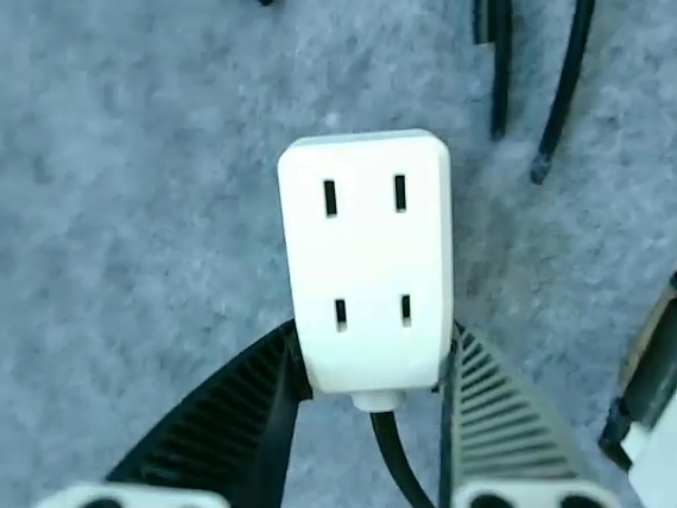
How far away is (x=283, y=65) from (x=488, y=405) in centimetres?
7.9

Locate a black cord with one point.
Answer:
(400, 476)

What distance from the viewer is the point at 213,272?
131 millimetres

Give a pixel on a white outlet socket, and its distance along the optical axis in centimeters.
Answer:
[365,249], 10.6 centimeters

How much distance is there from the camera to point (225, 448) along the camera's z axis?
90 millimetres

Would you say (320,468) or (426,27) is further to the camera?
(320,468)

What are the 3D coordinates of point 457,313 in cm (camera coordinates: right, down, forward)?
(3.1, 1.6, 13.9)

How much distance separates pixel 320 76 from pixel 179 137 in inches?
1.30

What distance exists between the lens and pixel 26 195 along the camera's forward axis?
4.79 inches

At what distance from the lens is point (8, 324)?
0.134 m

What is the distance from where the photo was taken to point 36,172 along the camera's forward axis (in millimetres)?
120

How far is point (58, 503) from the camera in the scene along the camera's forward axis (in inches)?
2.92

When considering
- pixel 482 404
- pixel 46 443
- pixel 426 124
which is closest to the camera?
pixel 482 404

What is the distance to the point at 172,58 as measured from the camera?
0.112m

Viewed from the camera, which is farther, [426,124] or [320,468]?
[320,468]

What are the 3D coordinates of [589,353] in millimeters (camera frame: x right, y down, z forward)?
(69, 27, 146)

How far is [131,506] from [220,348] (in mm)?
66

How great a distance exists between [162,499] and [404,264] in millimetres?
59

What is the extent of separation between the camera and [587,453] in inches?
6.35
